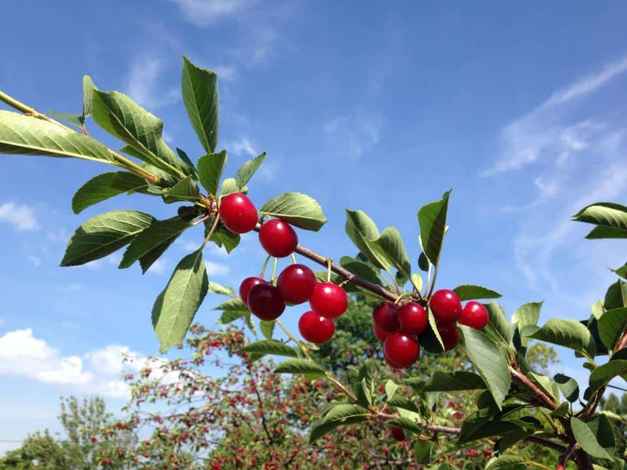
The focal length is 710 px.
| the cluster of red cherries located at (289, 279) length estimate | 0.094 m |
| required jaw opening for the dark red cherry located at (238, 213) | 0.020 m |
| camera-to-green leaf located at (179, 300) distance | 0.345 m |
